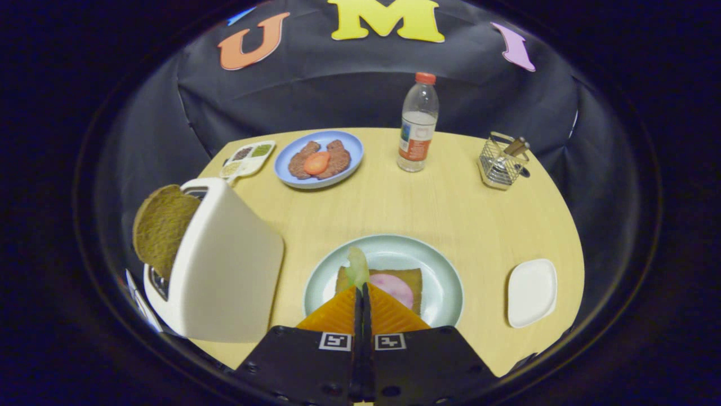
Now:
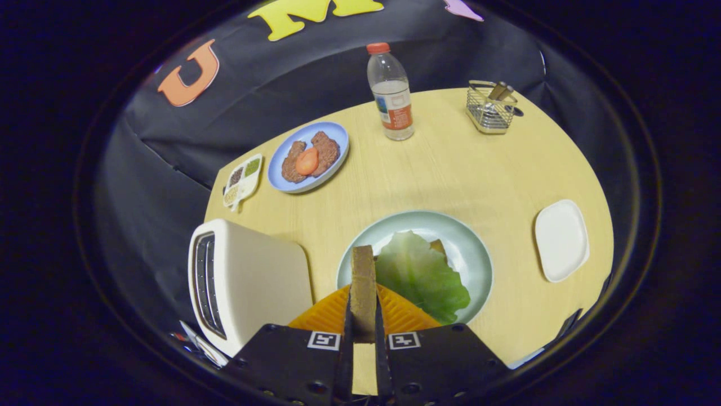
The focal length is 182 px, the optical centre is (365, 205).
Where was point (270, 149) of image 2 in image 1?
[285, 140]
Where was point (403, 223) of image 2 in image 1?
[389, 244]
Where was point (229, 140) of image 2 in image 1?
[250, 118]
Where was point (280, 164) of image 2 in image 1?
[290, 156]
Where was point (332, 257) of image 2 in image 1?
[309, 258]
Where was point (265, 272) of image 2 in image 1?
[240, 249]
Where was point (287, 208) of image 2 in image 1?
[281, 199]
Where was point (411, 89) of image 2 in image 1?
[436, 126]
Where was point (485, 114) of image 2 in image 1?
[494, 167]
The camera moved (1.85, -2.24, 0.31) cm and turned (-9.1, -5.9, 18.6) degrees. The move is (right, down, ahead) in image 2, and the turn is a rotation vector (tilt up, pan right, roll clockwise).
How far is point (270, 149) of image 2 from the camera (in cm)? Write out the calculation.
In image 1: (285, 140)
Lens distortion: too large to triangulate
Depth ≈ 47.1 cm
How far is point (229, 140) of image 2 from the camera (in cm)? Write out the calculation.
In image 1: (250, 118)
Lens distortion: too large to triangulate
Depth ≈ 51.4 cm
